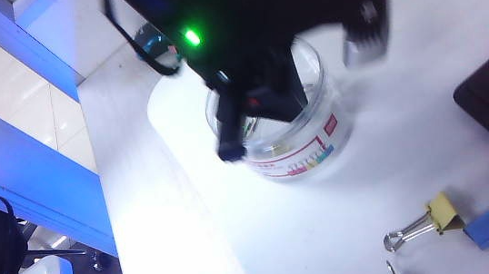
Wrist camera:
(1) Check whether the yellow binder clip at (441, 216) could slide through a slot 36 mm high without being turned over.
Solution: yes
